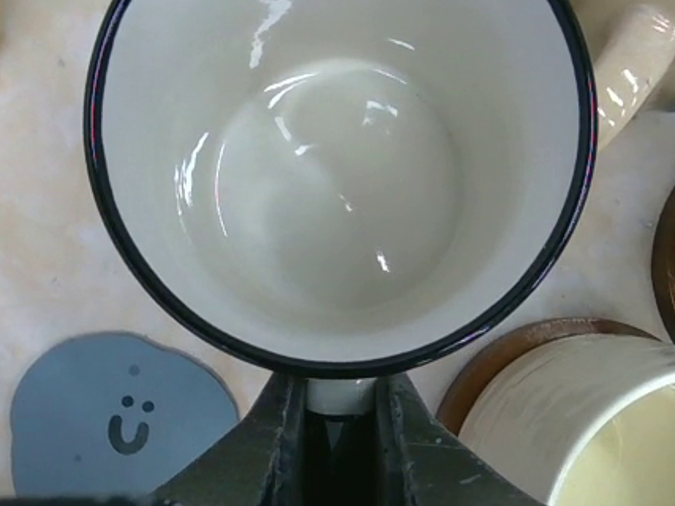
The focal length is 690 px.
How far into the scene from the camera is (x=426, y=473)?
8.6 centimetres

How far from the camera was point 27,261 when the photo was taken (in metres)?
0.248

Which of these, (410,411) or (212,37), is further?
(212,37)

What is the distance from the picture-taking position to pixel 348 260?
14.9 cm

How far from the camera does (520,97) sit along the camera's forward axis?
0.131 m

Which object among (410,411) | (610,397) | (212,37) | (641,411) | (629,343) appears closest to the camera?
(410,411)

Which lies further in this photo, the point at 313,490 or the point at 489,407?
the point at 489,407

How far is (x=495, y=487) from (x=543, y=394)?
0.116 meters

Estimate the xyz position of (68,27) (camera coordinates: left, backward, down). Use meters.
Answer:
(0.099, -0.256, -0.082)

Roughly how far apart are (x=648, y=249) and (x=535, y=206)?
154 millimetres

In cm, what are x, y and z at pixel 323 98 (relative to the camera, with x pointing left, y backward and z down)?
(0.3, -15.2, -3.4)

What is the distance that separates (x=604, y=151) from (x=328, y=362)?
7.21 inches

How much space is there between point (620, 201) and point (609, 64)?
0.291 ft

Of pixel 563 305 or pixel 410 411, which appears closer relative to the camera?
pixel 410 411

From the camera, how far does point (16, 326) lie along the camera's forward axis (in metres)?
0.246

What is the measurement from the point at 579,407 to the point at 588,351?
0.121ft

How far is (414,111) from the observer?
150 mm

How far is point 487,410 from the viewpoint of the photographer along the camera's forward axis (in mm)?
220

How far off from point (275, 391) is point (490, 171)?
6.1 centimetres

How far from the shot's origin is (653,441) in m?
0.246

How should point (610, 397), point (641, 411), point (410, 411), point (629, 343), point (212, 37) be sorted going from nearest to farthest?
point (410, 411)
point (212, 37)
point (610, 397)
point (629, 343)
point (641, 411)

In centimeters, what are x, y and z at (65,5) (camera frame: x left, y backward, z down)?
(10.0, -25.6, -9.1)

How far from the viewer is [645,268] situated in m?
0.255
